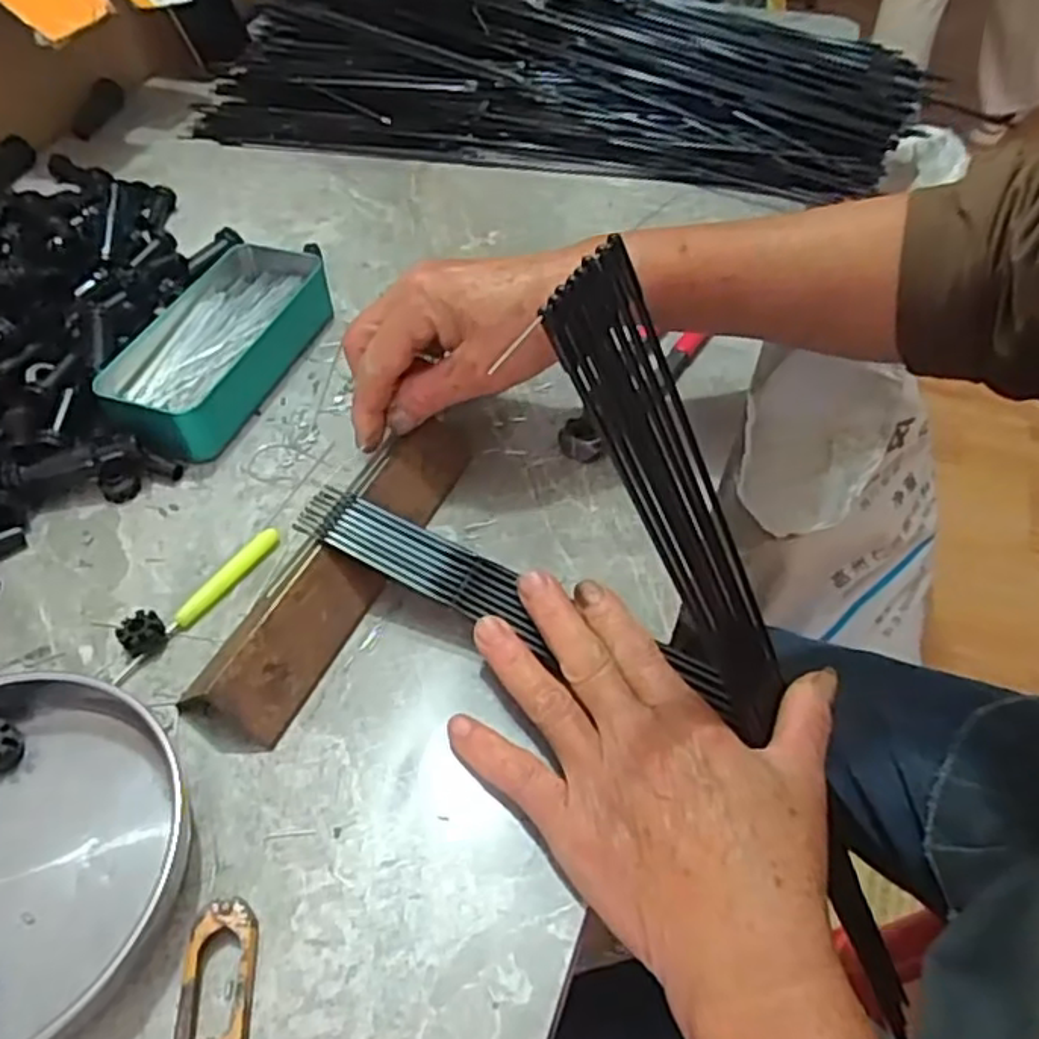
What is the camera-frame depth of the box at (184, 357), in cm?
48.8
